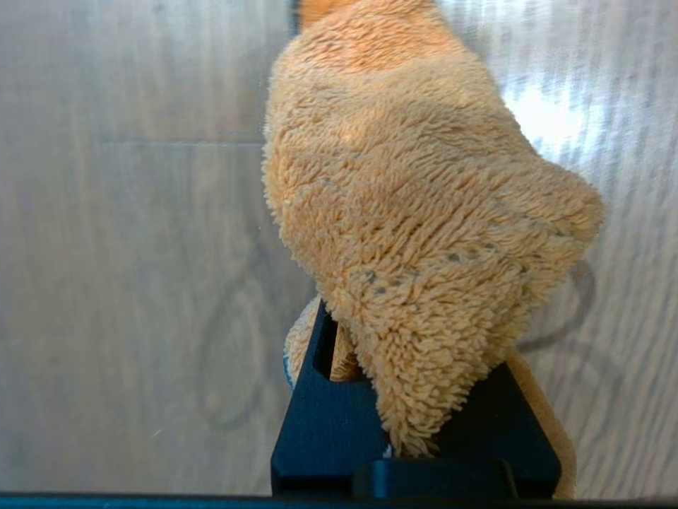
From where this photo was taken, how far away is pixel (x=126, y=214), in metres? 0.240 m.
Tell me how far into the scene pixel (x=534, y=64) sits, measured from the camera. I need it in metres. 0.176 m.
Depth comparison between pixel (x=170, y=408) and pixel (x=640, y=199): which is farther? Pixel (x=170, y=408).
How far off is pixel (x=559, y=27) from whoever took this picture, in metres? 0.170 m.
Which is nearer to us in this shot, pixel (x=621, y=132) or pixel (x=77, y=104)? Pixel (x=621, y=132).
Estimate the distance that separates pixel (x=77, y=104) and pixel (x=534, y=64). I need it in metres. 0.212 m.
Judging from the image, how far is pixel (x=559, y=27) from pixel (x=126, y=214), in metres? 0.218 m.
what's the real distance pixel (x=640, y=199) to pixel (x=170, y=408)
I need it in metres. 0.271 m.
